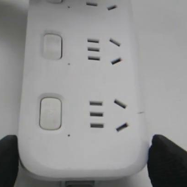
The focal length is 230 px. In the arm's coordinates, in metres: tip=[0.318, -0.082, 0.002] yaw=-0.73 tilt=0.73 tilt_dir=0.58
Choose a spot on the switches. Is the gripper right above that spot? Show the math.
Switches: at (51, 112)
Going straight down, the gripper lands at: (86, 160)
Offset right in the image ≈ -0.021 m
Offset up in the image ≈ 0.021 m
Image right, in the arm's axes = (cos(yaw), sin(yaw)) = (cos(-0.73), sin(-0.73)) = (0.745, -0.667)
Image up, in the arm's axes = (-sin(yaw), cos(yaw)) = (0.667, 0.745)
Move = offset right · image right + offset up · image up = -0.021 · (0.745, -0.667) + 0.021 · (0.667, 0.745) = (-0.002, 0.030) m
New position = tip + move = (0.318, -0.082) + (-0.002, 0.030) = (0.316, -0.052) m
Length of the move = √((-0.002)² + 0.030²) = 0.030 m
Lined up (within 0.02 m)? 0.030 ≥ 0.02, so no
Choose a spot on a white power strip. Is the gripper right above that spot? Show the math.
White power strip: at (84, 92)
Going straight down, the gripper lands at: (86, 160)
Offset right in the image ≈ -0.006 m
Offset up in the image ≈ 0.032 m
Image right, in the arm's axes = (cos(yaw), sin(yaw)) = (cos(-0.73), sin(-0.73)) = (0.745, -0.667)
Image up, in the arm's axes = (-sin(yaw), cos(yaw)) = (0.667, 0.745)
Move = offset right · image right + offset up · image up = -0.006 · (0.745, -0.667) + 0.032 · (0.667, 0.745) = (0.017, 0.028) m
New position = tip + move = (0.318, -0.082) + (0.017, 0.028) = (0.335, -0.054) m
Length of the move = √(0.017² + 0.028²) = 0.033 m
Lined up (within 0.02 m)? 0.033 ≥ 0.02, so no
